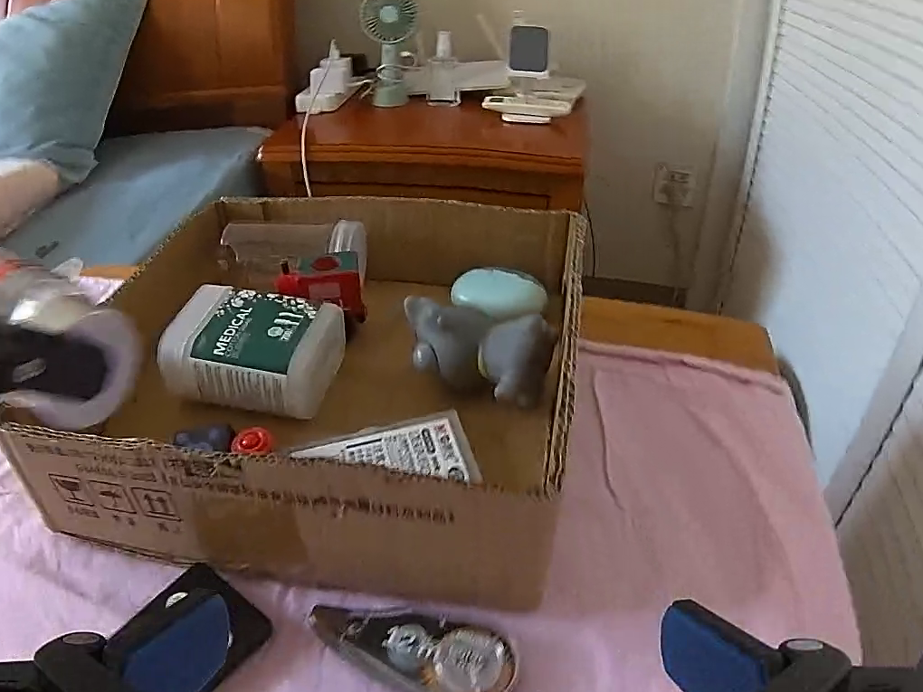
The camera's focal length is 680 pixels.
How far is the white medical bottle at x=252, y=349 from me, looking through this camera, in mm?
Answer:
316 mm
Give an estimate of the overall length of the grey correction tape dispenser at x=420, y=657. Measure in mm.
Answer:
81 mm
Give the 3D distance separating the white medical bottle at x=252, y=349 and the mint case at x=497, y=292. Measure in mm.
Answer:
154 mm
